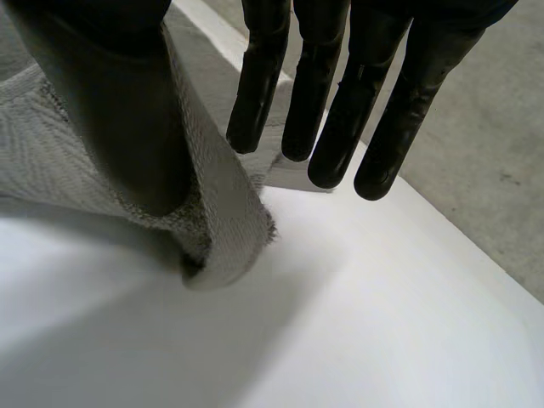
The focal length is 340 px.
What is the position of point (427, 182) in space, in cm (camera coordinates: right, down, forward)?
(27.2, -3.2, 57.2)

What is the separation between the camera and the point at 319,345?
0.740 feet

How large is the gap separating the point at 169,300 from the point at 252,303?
0.186ft

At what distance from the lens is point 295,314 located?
23.5 cm

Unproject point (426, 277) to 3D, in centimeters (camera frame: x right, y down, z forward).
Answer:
(17.8, 8.6, 37.7)

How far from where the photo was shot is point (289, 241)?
0.956ft

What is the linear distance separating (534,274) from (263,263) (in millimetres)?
499

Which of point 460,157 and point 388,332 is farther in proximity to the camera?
point 460,157

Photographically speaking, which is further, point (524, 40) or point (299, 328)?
point (524, 40)

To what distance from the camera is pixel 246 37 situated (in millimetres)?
702

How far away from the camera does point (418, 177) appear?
578mm

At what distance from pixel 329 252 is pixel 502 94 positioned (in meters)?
0.41

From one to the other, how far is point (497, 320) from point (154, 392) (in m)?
0.41

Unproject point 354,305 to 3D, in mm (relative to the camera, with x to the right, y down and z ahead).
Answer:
(71, 86, 276)

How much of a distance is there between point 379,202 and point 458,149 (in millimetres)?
197

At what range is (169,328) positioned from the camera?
18.0 centimetres

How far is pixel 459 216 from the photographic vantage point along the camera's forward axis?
557 millimetres

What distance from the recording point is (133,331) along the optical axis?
16.8 cm

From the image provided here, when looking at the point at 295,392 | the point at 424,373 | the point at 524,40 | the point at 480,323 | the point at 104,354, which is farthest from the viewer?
the point at 524,40

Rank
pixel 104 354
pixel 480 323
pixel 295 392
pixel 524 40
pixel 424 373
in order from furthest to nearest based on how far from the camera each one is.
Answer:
pixel 524 40, pixel 480 323, pixel 424 373, pixel 295 392, pixel 104 354

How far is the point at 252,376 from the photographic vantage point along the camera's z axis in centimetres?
18.5

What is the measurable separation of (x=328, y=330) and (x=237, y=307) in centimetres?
7.3

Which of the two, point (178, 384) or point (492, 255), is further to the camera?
point (492, 255)
